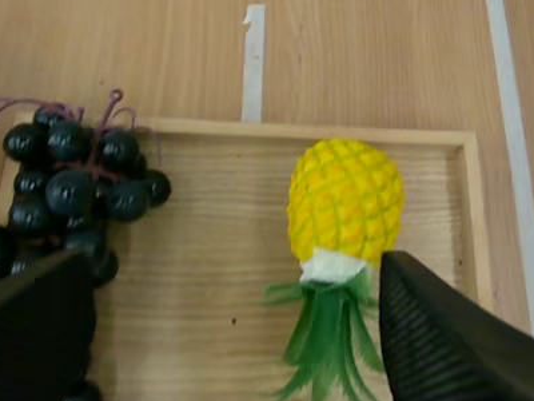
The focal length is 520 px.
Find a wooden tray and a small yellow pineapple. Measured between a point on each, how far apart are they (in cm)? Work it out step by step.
Wooden tray: pixel (191, 341), depth ≈ 26.5 cm
Small yellow pineapple: pixel (346, 195), depth ≈ 23.5 cm
Gap across the image ≈ 11.0 cm
Depth gap = 26.5 − 23.5 = 3.0 cm
Straight-line distance = √(gap across the image² + depth gap²) = √(11.0² + 3.0²) = 11.4 cm
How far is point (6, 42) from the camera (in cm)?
32.7
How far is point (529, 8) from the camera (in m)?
0.35
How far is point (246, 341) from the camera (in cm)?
26.6
